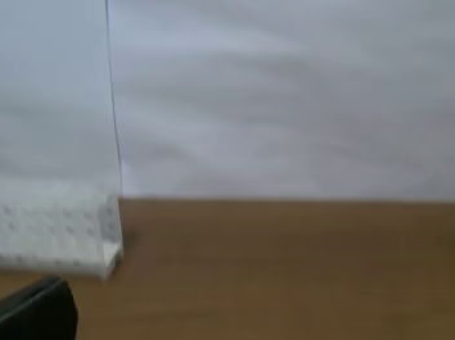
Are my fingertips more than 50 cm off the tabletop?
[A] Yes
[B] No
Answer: [B] No
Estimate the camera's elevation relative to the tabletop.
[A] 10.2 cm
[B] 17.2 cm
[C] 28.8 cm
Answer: [C] 28.8 cm
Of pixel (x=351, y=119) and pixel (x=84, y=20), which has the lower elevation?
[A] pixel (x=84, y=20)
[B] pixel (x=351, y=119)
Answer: [B] pixel (x=351, y=119)
